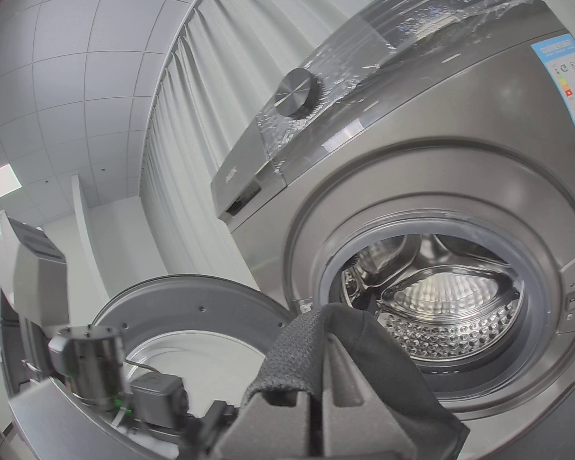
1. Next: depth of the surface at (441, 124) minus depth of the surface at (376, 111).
About -3.2 cm.
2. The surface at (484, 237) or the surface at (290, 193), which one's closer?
The surface at (484, 237).
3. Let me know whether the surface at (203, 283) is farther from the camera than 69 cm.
No.
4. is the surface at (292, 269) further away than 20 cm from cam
Yes.
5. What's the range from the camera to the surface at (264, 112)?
About 25.2 cm.
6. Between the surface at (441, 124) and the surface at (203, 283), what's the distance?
About 36.0 cm.
